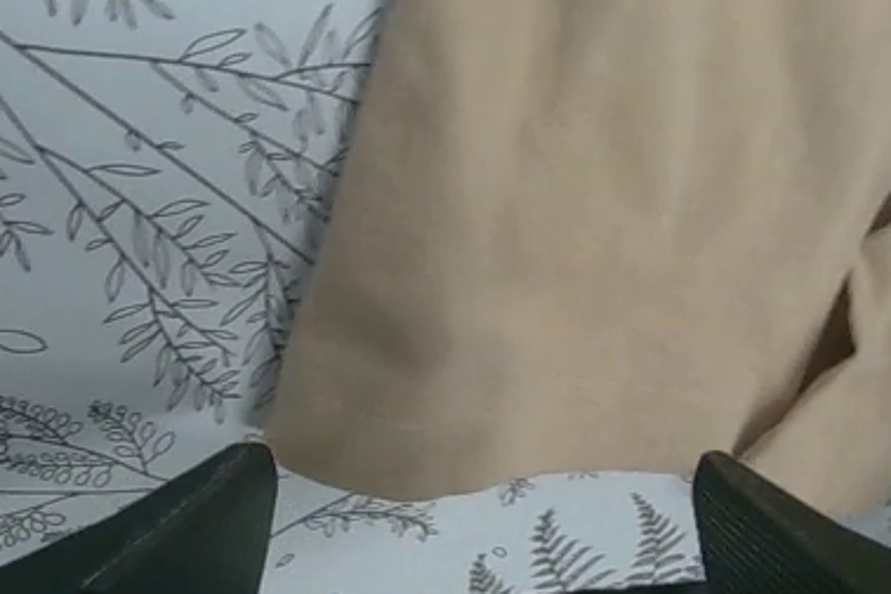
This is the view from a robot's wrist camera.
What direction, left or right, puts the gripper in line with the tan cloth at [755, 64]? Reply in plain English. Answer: Should be right.
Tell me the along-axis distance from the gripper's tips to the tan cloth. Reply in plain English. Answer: Close to 3.1 inches.
